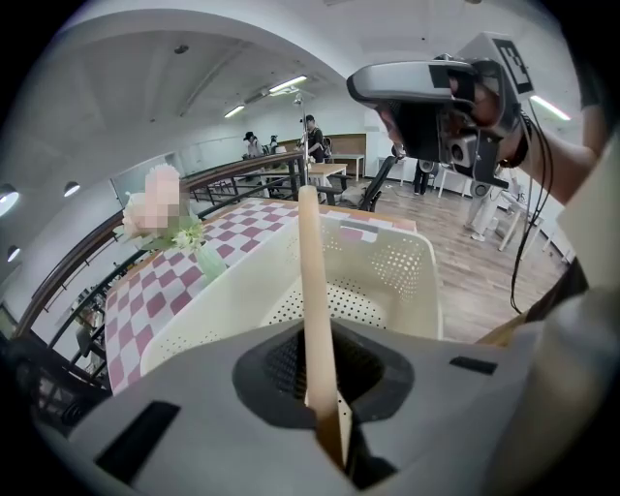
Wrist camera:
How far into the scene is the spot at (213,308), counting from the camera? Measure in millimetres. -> 168
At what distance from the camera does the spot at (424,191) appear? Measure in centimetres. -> 289.2
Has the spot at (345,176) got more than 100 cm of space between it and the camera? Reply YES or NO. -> YES.
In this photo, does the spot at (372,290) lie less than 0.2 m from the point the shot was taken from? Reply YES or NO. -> NO.
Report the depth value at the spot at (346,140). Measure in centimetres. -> 377.9
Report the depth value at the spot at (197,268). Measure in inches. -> 16.2
